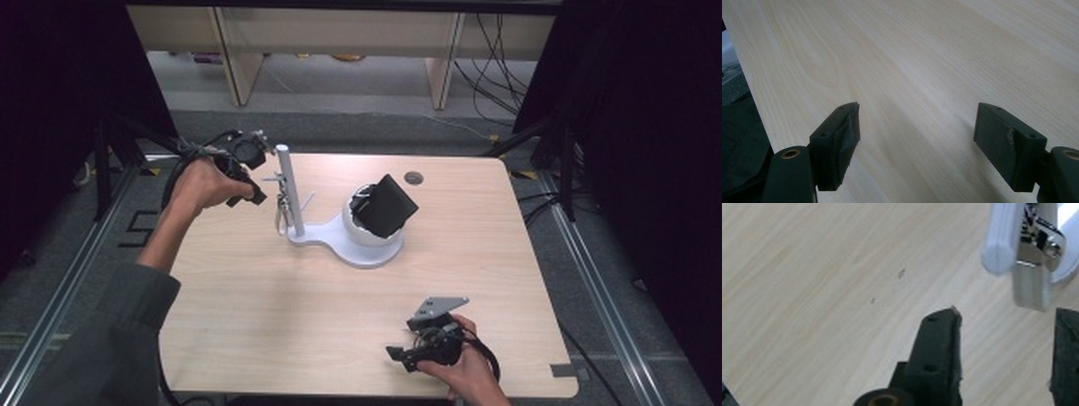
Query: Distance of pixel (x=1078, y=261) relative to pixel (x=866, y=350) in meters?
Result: 0.183
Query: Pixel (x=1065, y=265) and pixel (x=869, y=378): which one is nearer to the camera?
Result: pixel (x=1065, y=265)
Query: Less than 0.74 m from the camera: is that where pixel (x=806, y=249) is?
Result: yep
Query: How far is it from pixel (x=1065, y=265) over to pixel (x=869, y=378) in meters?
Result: 0.180
